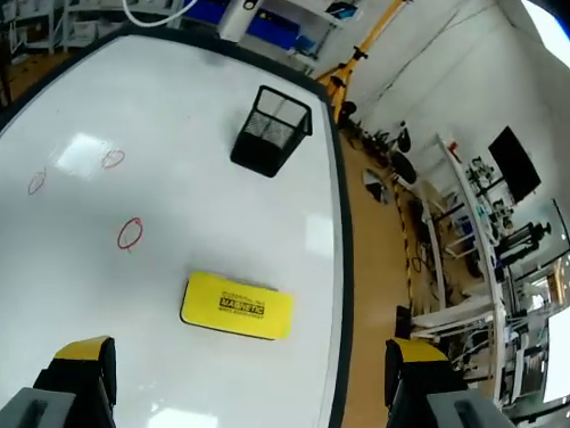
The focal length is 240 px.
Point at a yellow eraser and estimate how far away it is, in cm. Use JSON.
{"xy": [220, 304], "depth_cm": 21.5}
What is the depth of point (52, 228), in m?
0.20
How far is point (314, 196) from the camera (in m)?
0.36
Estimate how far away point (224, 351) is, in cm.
22.2
